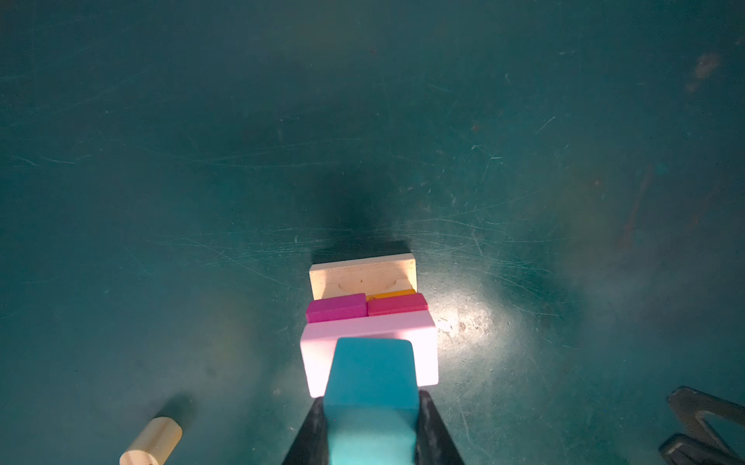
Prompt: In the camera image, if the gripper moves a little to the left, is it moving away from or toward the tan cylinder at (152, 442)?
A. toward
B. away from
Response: A

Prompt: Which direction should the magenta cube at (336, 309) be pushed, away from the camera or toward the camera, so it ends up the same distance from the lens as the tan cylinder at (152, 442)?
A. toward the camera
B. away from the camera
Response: B

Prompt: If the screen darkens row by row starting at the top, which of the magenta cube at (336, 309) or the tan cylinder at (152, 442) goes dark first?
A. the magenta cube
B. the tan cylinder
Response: A

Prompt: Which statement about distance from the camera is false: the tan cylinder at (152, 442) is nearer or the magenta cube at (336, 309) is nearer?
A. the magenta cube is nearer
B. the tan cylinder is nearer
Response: B

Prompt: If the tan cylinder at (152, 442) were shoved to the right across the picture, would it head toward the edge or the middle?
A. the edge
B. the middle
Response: B

